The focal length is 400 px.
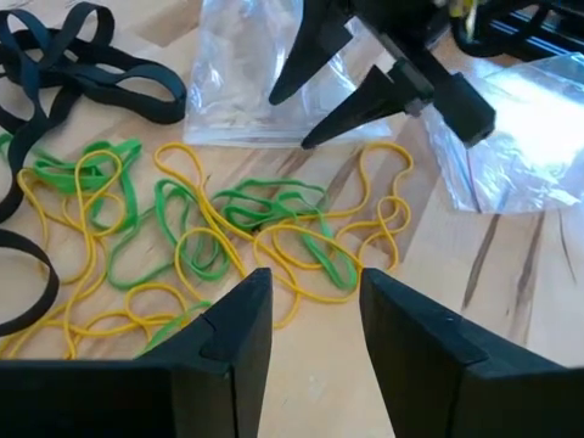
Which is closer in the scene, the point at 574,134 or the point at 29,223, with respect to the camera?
the point at 29,223

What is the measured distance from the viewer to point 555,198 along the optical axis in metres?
0.334

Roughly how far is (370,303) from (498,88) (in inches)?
15.24

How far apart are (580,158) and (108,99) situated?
0.407 metres

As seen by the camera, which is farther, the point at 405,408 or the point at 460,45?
the point at 460,45

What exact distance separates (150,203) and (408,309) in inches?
8.08

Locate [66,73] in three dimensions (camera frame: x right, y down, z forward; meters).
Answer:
(-0.167, -0.108, 0.282)

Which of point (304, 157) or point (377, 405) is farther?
point (304, 157)

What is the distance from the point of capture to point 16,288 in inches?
7.82

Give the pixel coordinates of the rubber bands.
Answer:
[209, 225]

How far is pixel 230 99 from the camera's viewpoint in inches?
12.80

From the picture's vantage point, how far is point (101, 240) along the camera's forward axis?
22.5 cm

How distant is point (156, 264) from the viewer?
225 millimetres

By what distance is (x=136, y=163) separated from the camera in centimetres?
26.5

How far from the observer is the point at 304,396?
200 mm

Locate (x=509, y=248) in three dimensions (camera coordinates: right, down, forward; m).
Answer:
(0.157, 0.022, 0.293)

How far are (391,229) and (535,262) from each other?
0.359ft

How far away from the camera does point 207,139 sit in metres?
0.292
